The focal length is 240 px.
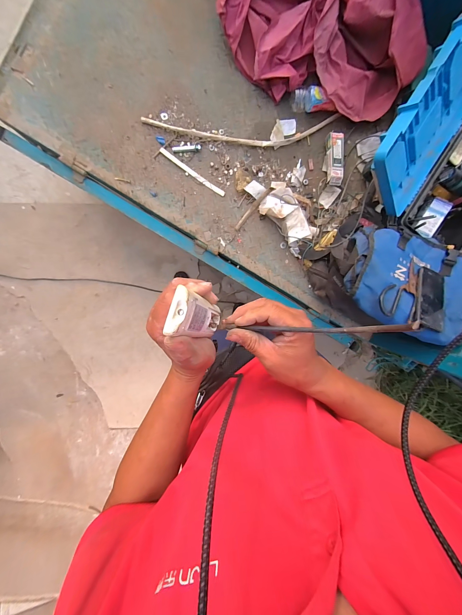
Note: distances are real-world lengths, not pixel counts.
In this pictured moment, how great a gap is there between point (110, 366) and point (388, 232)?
1453mm

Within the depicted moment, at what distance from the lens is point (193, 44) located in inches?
29.71

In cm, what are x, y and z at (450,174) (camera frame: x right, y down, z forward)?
(62.8, -38.0, 67.4)

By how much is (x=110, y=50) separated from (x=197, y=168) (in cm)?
42.5

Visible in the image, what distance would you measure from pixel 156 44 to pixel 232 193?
511 millimetres

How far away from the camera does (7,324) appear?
1314 millimetres

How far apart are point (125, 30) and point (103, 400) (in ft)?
5.20

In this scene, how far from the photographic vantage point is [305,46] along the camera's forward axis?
72.0cm

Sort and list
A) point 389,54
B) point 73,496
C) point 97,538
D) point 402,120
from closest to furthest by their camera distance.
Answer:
point 97,538 → point 402,120 → point 389,54 → point 73,496

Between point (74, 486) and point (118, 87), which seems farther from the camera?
point (74, 486)

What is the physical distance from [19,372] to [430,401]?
2364mm

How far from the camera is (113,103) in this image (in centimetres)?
73.7

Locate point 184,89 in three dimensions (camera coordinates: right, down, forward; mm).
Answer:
(-150, -707, 761)

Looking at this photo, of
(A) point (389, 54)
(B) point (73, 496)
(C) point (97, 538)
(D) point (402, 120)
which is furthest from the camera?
(B) point (73, 496)

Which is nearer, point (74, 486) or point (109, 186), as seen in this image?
point (109, 186)

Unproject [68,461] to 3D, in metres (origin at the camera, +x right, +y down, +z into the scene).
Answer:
(-0.917, 0.872, 1.329)

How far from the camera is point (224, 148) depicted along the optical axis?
2.573 feet

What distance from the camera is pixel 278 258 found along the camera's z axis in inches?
32.76

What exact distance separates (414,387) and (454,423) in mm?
248

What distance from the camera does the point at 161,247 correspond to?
130.3 centimetres

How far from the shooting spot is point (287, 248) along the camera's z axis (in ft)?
2.72

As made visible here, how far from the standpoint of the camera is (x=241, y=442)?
27.7 cm

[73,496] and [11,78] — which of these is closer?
[11,78]
